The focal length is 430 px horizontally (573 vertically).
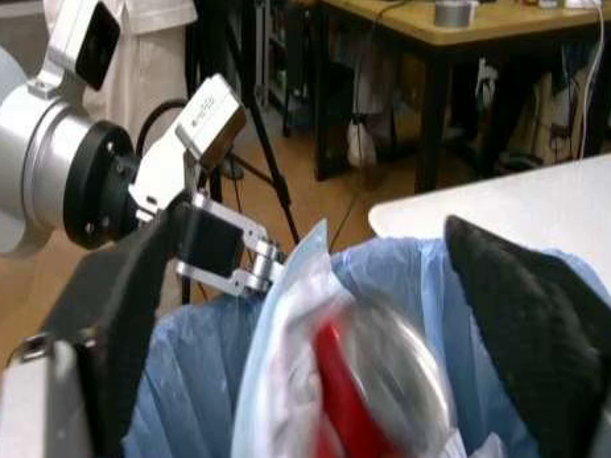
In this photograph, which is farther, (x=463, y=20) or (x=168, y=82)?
(x=463, y=20)

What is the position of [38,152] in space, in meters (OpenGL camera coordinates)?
(-0.176, 0.038, -0.265)

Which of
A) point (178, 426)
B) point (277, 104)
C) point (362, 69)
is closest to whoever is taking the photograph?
point (178, 426)

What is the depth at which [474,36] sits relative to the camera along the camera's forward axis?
1.261m

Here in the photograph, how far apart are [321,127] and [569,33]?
1065 mm

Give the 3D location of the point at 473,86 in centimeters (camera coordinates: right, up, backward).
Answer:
(83.1, 53.9, -224.9)

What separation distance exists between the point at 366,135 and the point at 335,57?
12.53 inches

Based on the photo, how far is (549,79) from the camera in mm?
2028

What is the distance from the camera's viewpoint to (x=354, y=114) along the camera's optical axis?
2.130 metres

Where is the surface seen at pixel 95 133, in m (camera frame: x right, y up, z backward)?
(-0.141, 0.048, -0.273)

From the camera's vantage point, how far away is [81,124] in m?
0.274

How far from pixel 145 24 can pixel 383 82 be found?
1482mm

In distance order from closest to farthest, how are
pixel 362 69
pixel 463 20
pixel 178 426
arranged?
pixel 178 426
pixel 463 20
pixel 362 69

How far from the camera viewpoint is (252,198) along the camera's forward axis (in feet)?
6.960

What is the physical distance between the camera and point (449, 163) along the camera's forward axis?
2.341 m

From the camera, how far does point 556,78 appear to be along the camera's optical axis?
2012 millimetres

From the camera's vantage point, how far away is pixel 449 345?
277mm

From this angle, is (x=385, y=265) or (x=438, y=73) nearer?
(x=385, y=265)

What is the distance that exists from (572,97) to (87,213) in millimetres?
2287

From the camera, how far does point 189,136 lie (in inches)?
10.65

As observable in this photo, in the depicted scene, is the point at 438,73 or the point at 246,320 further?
the point at 438,73

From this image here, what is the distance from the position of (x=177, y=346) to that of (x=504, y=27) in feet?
4.313

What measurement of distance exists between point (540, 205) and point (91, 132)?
0.467 metres
